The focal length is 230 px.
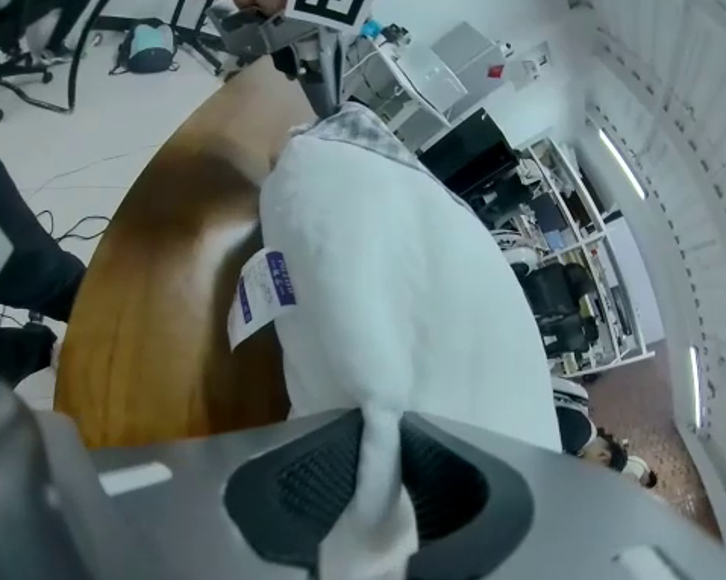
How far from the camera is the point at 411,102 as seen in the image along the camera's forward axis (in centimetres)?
128.1

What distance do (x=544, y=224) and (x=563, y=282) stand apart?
1770 mm

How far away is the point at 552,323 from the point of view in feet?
6.97

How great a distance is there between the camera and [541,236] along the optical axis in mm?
2432

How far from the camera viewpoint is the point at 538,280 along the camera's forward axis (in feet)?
4.41

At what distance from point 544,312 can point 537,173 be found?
141.4 centimetres

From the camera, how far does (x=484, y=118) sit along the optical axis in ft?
4.28

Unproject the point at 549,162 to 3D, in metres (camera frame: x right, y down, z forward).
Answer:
(2.939, -2.123, 2.805)

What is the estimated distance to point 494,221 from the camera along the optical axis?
7.169 ft

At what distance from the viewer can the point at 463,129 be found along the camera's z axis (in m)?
1.44

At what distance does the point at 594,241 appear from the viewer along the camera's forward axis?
90.28 inches

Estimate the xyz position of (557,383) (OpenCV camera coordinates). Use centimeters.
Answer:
(118.6, 59.0, 109.3)

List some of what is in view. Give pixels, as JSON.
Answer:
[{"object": "small label", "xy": [258, 297]}]
